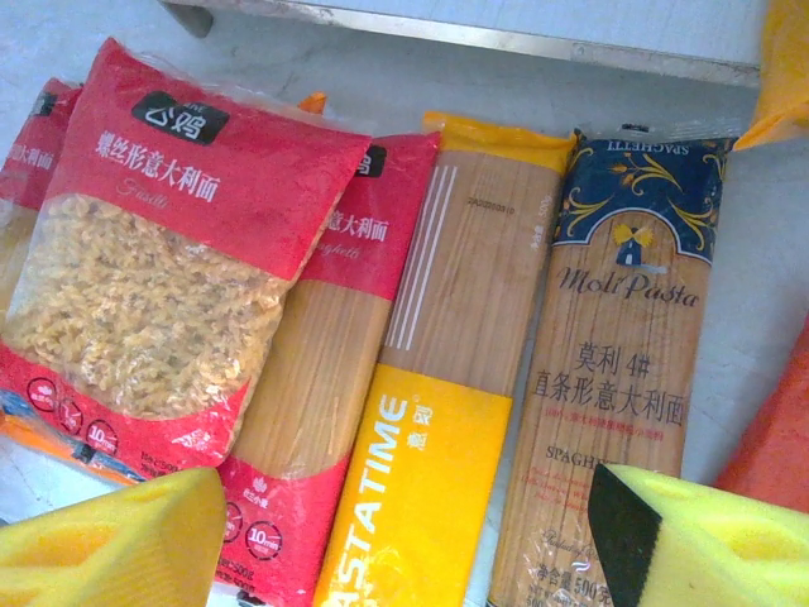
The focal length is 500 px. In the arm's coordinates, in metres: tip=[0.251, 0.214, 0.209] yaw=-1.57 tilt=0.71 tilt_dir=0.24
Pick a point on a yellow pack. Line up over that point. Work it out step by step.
Yellow pack: at (781, 110)
Spot straight below the gripper: (473, 447)
Offset right in the picture ~ 0.127 m
Offset up in the picture ~ 0.124 m
Picture right, in the arm's axes = (cos(yaw), sin(yaw)) = (cos(-1.57), sin(-1.57)) = (0.001, -1.000)
Picture up, in the arm's axes = (-sin(yaw), cos(yaw)) = (1.000, 0.001)
Move = offset right * picture right + offset up * picture up = 0.127 * (0.001, -1.000) + 0.124 * (1.000, 0.001) = (0.124, -0.127) m
New position = tip + move = (0.251, 0.214) + (0.124, -0.127) = (0.375, 0.087) m
Length of the move = sqrt(0.124**2 + (-0.127)**2) = 0.177 m
Lined up before moving (within 0.02 m)? 0.177 >= 0.02, so no
